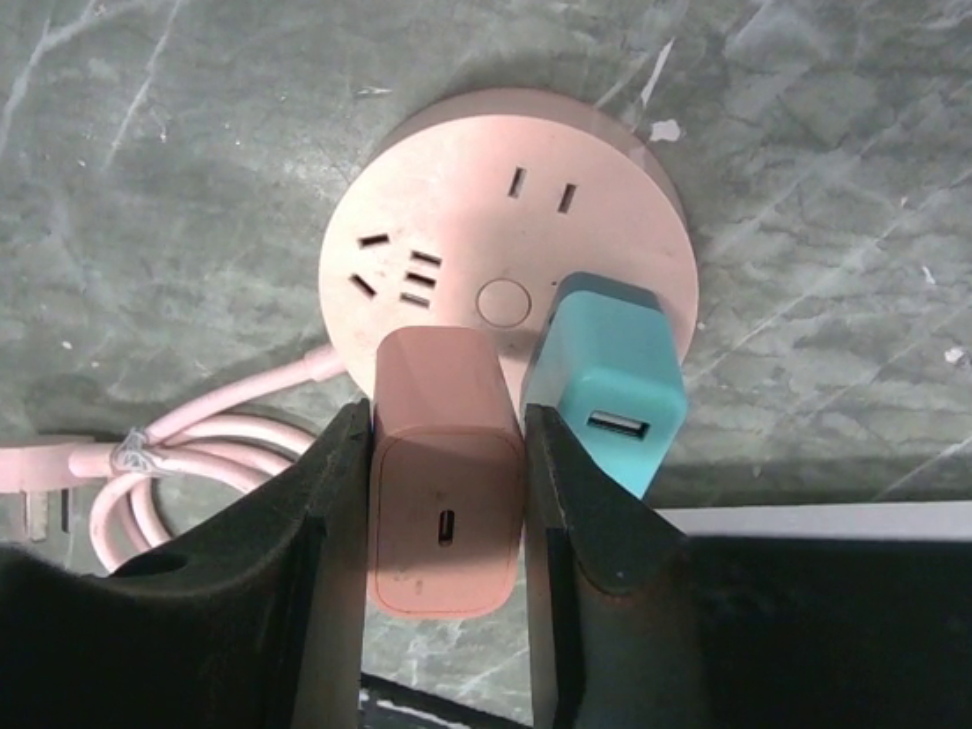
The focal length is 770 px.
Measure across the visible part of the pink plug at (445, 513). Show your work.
Actual size: about 5.9 cm
Endpoints: (440, 619), (456, 327)
Size in the image = sqrt((456 - 440)^2 + (619 - 327)^2) = 292 px
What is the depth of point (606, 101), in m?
0.20
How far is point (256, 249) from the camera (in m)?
0.24
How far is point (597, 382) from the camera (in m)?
0.15
